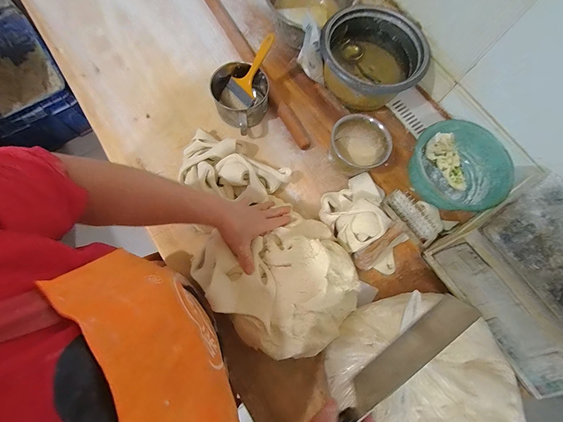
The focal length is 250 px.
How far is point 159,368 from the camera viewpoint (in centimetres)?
22.6

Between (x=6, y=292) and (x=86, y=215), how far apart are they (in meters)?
0.176

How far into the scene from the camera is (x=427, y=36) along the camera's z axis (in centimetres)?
61.4

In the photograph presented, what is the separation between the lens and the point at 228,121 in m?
0.628

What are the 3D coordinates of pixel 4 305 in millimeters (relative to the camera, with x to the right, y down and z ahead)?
(-179, 61, 163)

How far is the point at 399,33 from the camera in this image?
2.062 ft

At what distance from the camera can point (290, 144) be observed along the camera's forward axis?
2.082 ft

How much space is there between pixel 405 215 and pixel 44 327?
1.834 ft

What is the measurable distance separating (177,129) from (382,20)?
578 mm

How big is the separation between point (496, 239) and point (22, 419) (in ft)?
2.111

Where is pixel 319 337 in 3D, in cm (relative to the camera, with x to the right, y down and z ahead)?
(6.4, 21.5, 42.9)

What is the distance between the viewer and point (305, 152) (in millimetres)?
626

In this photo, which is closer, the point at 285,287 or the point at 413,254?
the point at 285,287

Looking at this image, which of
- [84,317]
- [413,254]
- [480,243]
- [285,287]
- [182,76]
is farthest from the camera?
[182,76]

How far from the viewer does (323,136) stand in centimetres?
64.9

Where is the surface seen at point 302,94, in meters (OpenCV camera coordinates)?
(0.057, -0.310, 0.675)

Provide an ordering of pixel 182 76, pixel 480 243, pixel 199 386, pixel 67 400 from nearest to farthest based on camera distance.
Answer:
pixel 67 400 → pixel 199 386 → pixel 480 243 → pixel 182 76

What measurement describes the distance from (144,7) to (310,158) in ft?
2.372

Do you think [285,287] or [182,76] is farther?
[182,76]

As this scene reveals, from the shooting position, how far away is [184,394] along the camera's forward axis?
0.789 ft

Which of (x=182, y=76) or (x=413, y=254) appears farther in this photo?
(x=182, y=76)

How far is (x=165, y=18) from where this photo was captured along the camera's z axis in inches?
30.16

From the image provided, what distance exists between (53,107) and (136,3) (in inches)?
37.95
